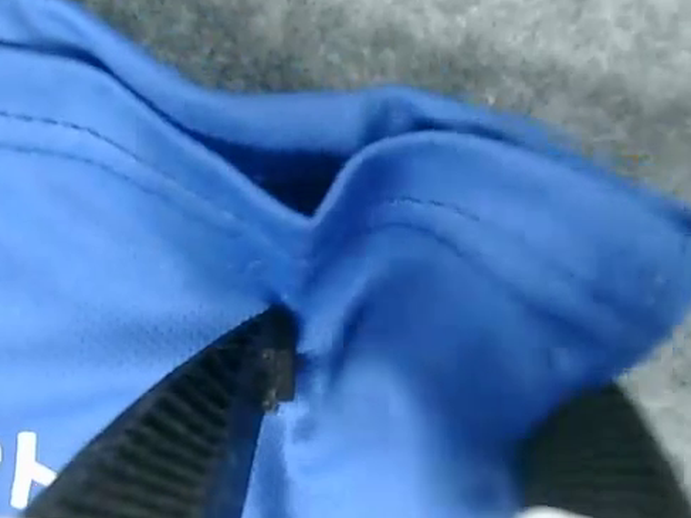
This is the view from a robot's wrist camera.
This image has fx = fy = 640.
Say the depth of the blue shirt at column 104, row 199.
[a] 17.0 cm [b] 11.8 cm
b
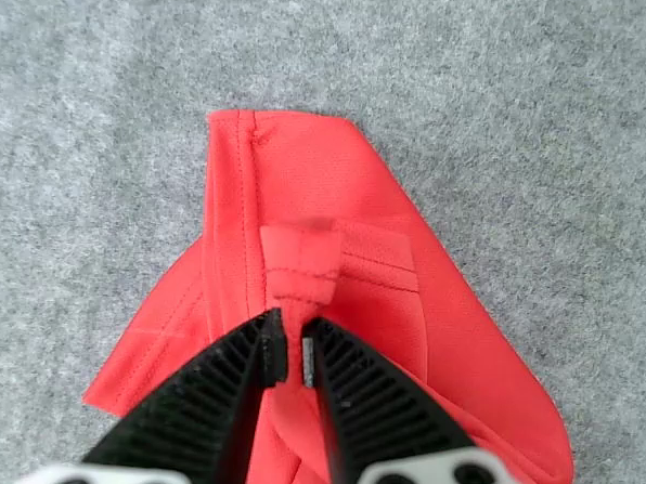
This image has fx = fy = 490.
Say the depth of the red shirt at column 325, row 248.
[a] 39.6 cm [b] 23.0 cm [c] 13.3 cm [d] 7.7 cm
c
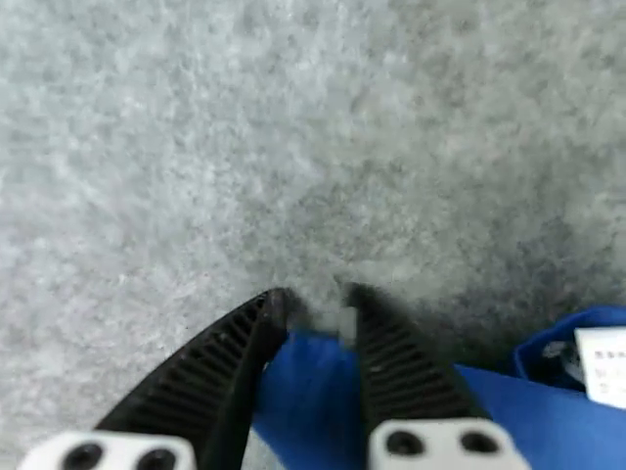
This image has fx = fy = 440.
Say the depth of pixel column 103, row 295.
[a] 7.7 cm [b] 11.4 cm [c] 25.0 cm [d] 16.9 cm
b
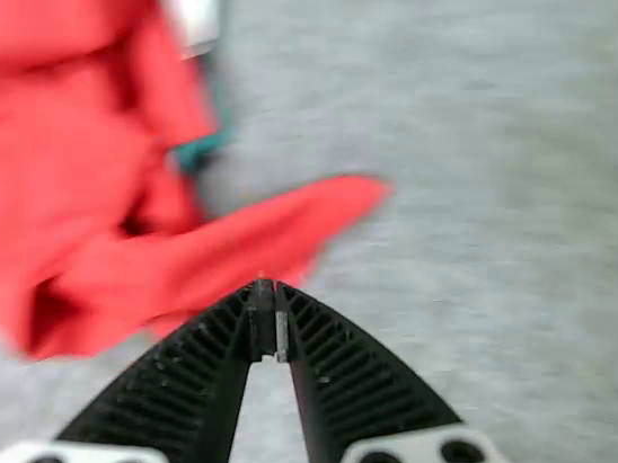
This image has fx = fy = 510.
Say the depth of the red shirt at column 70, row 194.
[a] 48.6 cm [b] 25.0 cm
b
